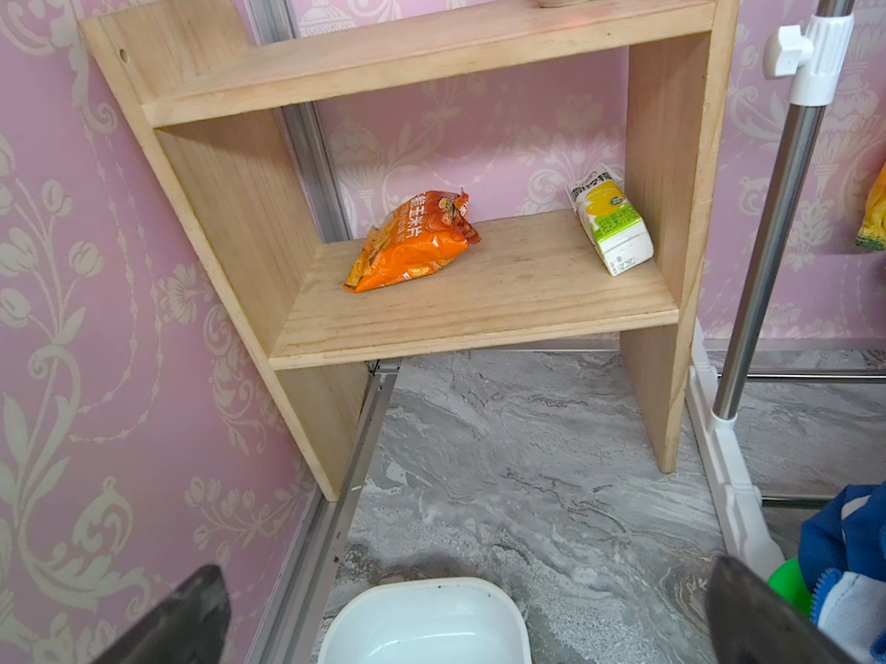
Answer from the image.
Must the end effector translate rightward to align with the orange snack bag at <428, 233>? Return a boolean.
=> false
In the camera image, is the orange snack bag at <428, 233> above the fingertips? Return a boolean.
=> true
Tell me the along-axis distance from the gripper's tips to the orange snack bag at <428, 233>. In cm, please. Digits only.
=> 39.4
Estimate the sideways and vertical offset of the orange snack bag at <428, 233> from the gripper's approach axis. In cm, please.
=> 4.0 left, 6.8 down
